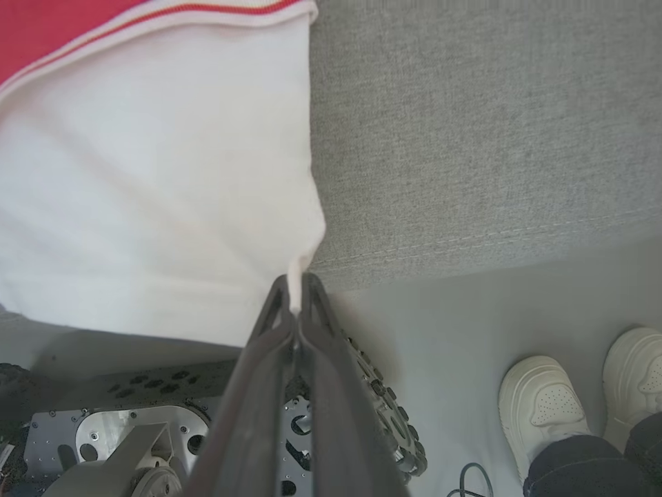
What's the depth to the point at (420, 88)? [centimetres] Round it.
14 centimetres.
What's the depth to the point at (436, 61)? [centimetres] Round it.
14 centimetres.
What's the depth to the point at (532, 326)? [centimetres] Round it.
49 centimetres.
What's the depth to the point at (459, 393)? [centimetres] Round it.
49 centimetres.
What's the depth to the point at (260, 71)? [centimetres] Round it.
14 centimetres.
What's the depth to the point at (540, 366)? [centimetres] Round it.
48 centimetres.
